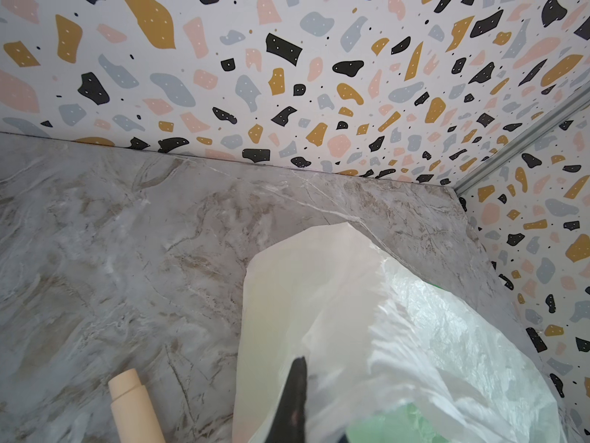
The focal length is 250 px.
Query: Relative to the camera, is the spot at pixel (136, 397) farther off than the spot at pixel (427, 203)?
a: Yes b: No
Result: b
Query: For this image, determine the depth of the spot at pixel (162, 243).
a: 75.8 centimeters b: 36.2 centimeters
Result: b
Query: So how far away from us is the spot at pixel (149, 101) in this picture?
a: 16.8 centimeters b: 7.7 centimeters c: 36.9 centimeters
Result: c
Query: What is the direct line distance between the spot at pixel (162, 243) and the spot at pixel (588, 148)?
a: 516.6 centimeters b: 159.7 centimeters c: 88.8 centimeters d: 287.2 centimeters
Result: c
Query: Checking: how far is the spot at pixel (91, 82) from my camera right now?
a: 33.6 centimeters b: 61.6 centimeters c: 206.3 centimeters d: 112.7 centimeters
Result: a
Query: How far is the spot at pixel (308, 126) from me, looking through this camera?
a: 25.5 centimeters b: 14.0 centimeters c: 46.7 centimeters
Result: c
